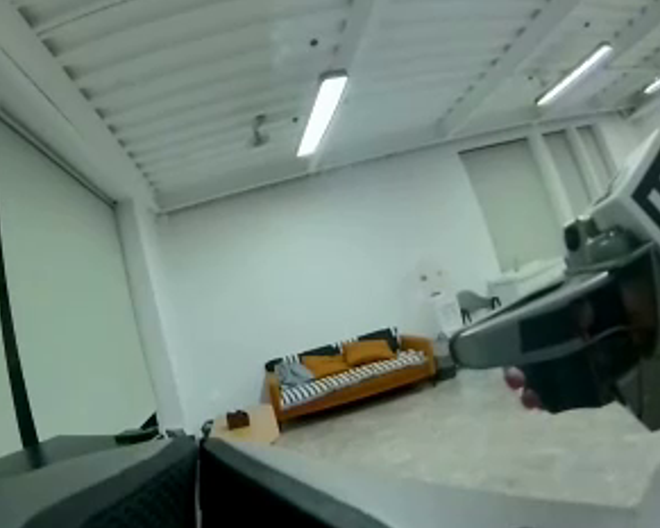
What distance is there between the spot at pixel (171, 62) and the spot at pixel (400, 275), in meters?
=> ~3.58 metres.
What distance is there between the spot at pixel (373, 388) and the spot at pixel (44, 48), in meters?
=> ~4.00 metres.
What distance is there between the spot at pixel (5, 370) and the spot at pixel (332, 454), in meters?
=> ~2.50 metres.
